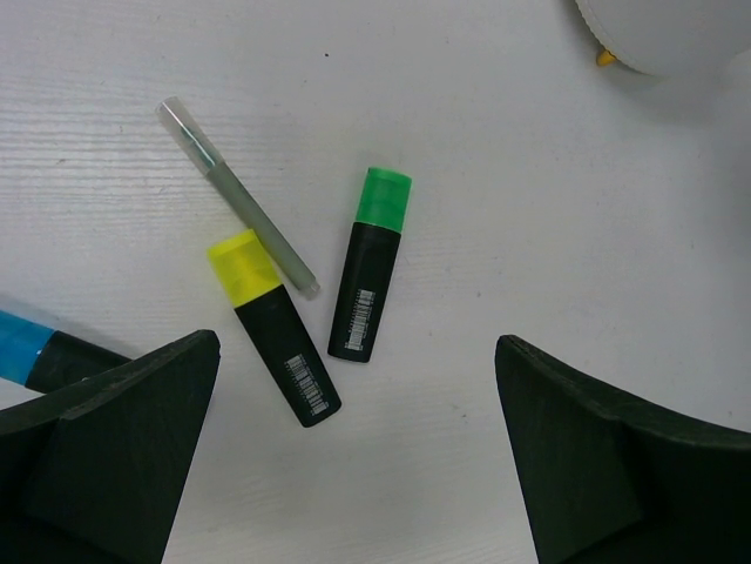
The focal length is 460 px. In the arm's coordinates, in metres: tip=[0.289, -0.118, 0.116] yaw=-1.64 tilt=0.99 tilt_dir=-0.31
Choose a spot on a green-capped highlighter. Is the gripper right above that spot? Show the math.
Green-capped highlighter: pixel (379, 222)
Where the gripper would land: (302, 333)
Gap right in the image ≈ 0.039 m
Gap up in the image ≈ 0.058 m
Image right, in the arm's axes = (cos(yaw), sin(yaw)) = (cos(-1.64), sin(-1.64)) = (-0.069, -0.998)
Image up, in the arm's axes = (-sin(yaw), cos(yaw)) = (0.998, -0.069)
Move = gap right · image right + gap up · image up = 0.039 · (-0.069, -0.998) + 0.058 · (0.998, -0.069) = (0.055, -0.043) m
Goal = tip + move = (0.289, -0.118) + (0.055, -0.043) = (0.344, -0.161) m
Length of the move = √(0.055² + (-0.043)²) = 0.070 m
Lined up (within 0.02 m)? 0.070 ≥ 0.02, so no
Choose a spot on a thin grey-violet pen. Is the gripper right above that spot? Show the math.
Thin grey-violet pen: pixel (173, 114)
Where the gripper would land: (302, 333)
Gap right in the image ≈ -0.065 m
Gap up in the image ≈ 0.109 m
Image right, in the arm's axes = (cos(yaw), sin(yaw)) = (cos(-1.64), sin(-1.64)) = (-0.069, -0.998)
Image up, in the arm's axes = (-sin(yaw), cos(yaw)) = (0.998, -0.069)
Move = gap right · image right + gap up · image up = -0.065 · (-0.069, -0.998) + 0.109 · (0.998, -0.069) = (0.113, 0.057) m
Goal = tip + move = (0.289, -0.118) + (0.113, 0.057) = (0.402, -0.061) m
Length of the move = √(0.113² + 0.057²) = 0.127 m
Lined up (within 0.02 m)? 0.127 ≥ 0.02, so no
